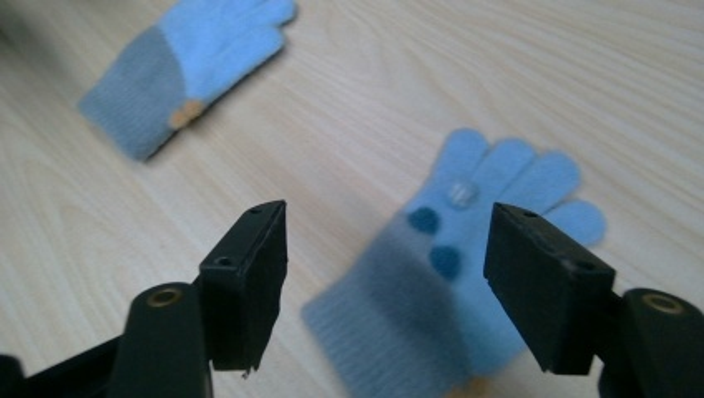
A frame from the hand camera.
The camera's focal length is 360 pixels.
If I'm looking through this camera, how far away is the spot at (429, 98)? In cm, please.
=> 18.4
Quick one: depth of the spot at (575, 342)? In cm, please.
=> 6.7
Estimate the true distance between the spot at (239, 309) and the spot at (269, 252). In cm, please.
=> 1.9
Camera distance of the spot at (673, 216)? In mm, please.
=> 149
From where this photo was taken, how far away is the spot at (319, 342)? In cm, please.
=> 15.3
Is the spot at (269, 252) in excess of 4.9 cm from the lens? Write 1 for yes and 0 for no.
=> 1
